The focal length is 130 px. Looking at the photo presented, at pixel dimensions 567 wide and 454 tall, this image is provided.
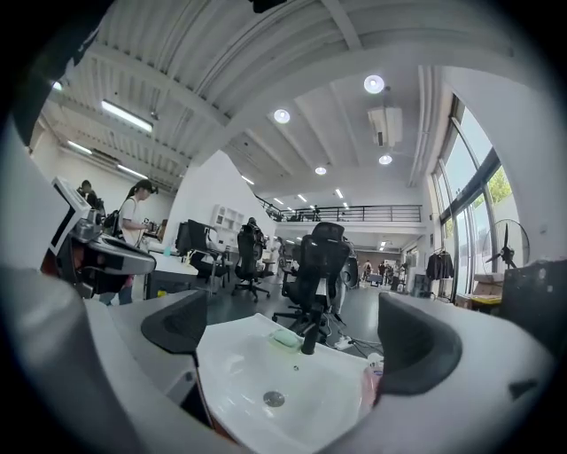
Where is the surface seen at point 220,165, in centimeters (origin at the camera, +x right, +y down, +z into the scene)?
(-218.1, -213.3, 387.5)

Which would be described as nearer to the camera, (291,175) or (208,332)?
(208,332)

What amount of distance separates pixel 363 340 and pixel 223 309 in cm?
177.0

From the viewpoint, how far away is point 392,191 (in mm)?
5701

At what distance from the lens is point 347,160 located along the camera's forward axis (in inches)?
251.84

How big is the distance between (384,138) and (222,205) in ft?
21.837

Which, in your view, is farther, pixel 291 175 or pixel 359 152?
pixel 291 175

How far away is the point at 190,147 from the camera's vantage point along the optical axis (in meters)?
2.475

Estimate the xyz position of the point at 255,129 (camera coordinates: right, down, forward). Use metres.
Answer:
(-1.520, -4.888, 5.538)

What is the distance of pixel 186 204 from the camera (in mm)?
2873

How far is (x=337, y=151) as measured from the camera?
5999 millimetres

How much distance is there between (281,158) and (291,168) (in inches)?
43.37

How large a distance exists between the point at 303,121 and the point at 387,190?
17.306 feet

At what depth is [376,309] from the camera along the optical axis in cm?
231.7

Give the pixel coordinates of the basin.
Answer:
(239, 372)

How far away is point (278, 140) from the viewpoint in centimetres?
611.3

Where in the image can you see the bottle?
(370, 381)

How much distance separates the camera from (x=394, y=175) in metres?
5.618

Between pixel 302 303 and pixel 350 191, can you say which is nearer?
pixel 302 303
